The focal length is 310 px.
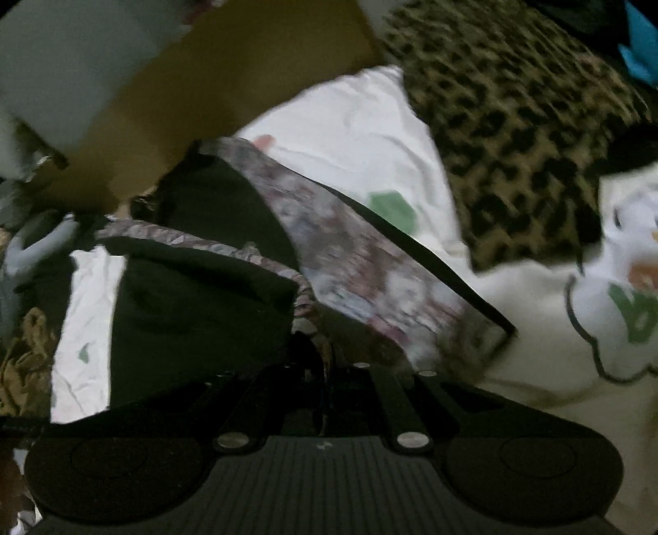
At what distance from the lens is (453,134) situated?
0.16 m

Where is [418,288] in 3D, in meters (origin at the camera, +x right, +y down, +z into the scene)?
(0.053, 0.006, 0.170)

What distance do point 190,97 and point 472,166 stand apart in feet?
1.49

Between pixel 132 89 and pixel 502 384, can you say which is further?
pixel 132 89

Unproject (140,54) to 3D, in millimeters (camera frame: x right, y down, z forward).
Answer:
(-314, -374, 334)

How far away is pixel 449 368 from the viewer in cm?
14.2

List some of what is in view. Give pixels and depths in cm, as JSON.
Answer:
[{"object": "leopard-print fabric", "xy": [514, 119], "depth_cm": 13.7}]

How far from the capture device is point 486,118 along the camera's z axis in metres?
0.15

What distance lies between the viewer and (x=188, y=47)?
1.026ft

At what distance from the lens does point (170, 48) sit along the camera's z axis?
31.4 cm

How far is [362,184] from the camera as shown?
238 mm

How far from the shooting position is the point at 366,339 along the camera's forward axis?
0.17 m

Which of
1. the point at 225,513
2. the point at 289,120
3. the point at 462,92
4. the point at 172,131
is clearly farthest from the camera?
the point at 172,131

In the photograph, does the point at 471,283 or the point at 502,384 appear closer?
the point at 502,384

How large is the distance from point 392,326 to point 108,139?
0.68 metres

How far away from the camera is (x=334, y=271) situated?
0.689 ft

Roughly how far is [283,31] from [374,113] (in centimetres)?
18.6

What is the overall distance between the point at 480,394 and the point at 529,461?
0.03 metres
